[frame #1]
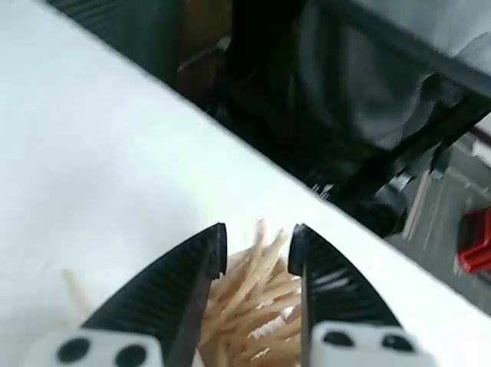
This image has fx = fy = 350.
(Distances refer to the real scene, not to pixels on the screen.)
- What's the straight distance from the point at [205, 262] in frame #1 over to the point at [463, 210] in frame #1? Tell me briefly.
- About 169.0 centimetres apart.
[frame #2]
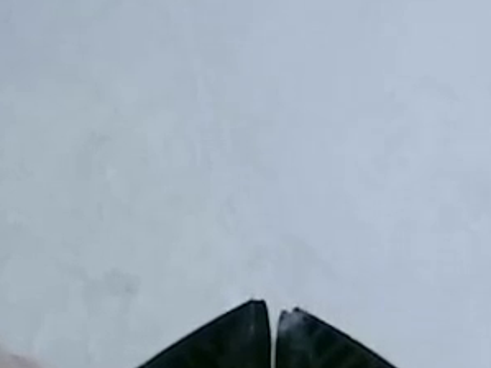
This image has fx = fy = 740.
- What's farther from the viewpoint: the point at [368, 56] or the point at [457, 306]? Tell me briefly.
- It's the point at [368, 56].
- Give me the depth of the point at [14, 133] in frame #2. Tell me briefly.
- The point at [14, 133] in frame #2 sits about 32.4 centimetres away.
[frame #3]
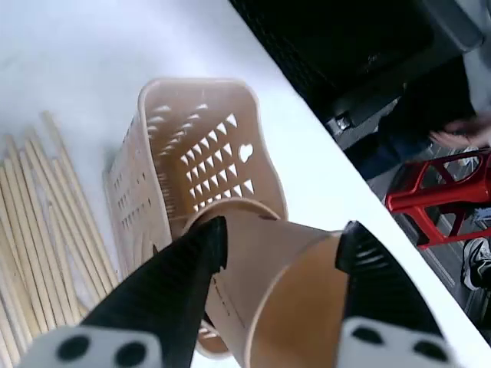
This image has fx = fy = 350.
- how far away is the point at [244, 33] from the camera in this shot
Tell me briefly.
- 44.8 centimetres or so.
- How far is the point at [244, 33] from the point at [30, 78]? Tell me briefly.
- My estimate is 25.4 centimetres.
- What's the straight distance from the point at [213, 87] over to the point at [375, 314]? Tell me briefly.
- It comes to 18.0 centimetres.
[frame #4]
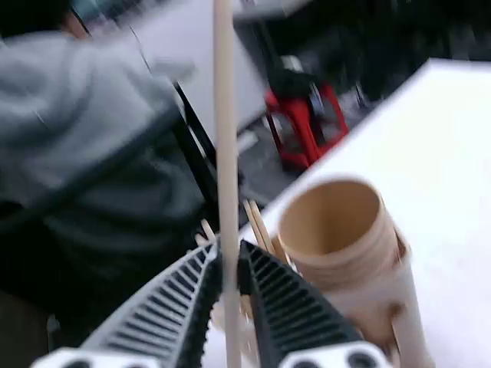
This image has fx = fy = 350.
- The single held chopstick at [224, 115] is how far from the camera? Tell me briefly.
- Somewhere near 10.5 centimetres.
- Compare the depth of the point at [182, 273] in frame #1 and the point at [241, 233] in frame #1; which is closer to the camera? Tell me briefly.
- The closer one is the point at [182, 273] in frame #1.
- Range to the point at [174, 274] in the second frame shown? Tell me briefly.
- That's 28.0 centimetres.
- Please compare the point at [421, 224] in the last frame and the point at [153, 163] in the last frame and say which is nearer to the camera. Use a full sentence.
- That would be the point at [421, 224] in the last frame.
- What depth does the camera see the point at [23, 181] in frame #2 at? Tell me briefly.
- That's 31.0 centimetres.
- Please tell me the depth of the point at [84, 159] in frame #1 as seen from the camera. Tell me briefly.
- I'd say 40.6 centimetres.
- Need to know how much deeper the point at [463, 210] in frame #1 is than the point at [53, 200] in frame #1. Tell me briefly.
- Something like 112.7 centimetres.
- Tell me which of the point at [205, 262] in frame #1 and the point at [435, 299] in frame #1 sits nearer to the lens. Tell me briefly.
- Should be the point at [205, 262] in frame #1.
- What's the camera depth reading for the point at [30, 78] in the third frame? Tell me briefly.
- 31.4 centimetres or so.
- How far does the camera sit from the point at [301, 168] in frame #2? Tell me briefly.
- It's roughly 30.0 centimetres from the lens.
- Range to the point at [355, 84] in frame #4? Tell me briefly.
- About 177.0 centimetres from the camera.
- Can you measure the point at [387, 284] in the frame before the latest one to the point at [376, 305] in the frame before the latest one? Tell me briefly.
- My estimate is 1.0 centimetres.
